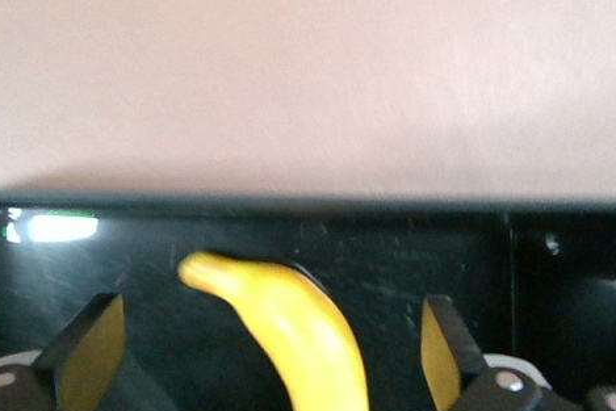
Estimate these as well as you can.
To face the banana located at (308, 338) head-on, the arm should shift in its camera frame down.
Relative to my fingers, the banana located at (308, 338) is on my right.
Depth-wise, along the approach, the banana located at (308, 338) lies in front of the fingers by 2.2 inches.
